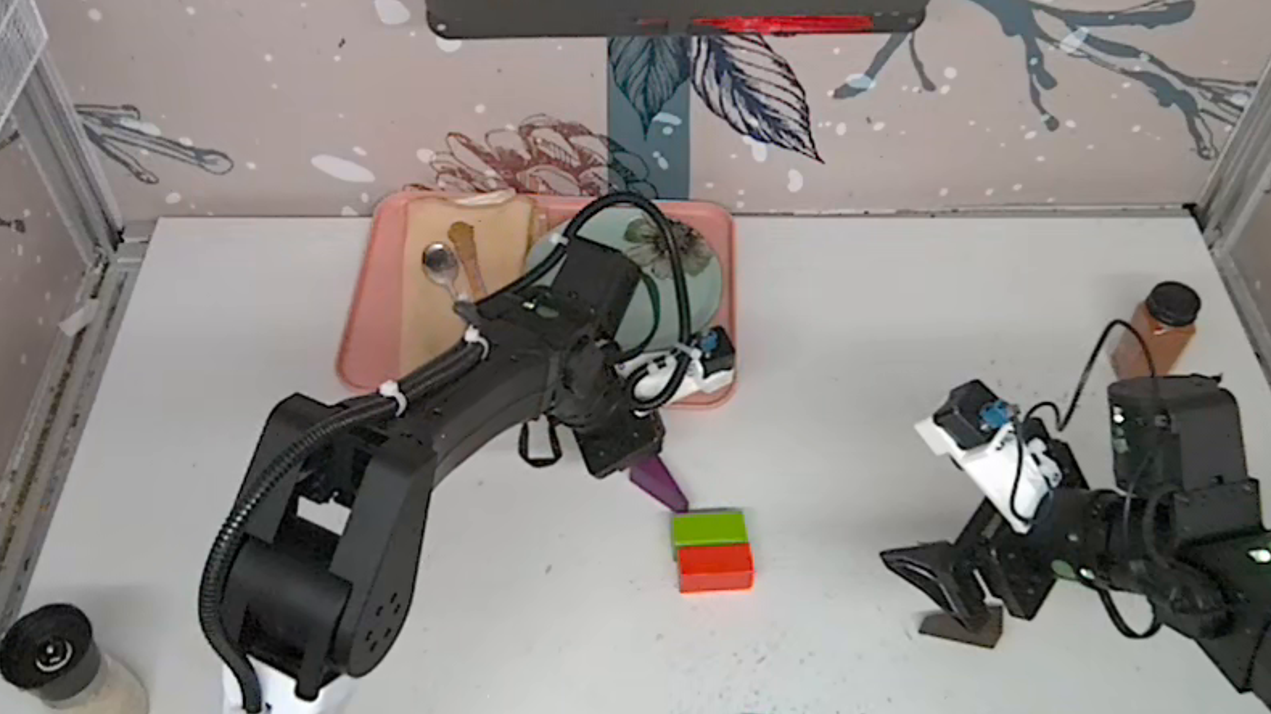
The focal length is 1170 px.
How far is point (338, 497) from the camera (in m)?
0.64
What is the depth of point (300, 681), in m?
0.60
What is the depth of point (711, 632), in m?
0.94
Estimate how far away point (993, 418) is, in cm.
69.2
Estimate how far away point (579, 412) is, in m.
0.89
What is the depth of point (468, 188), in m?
1.25
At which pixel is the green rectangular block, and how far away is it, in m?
(687, 528), 0.983 m
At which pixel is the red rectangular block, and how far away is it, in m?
(724, 568), 0.949 m
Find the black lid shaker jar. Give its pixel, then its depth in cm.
(97, 701), 84.1 cm
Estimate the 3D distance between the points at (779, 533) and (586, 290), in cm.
29.2
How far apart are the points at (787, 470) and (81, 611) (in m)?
0.58
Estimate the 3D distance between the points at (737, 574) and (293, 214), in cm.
63.3
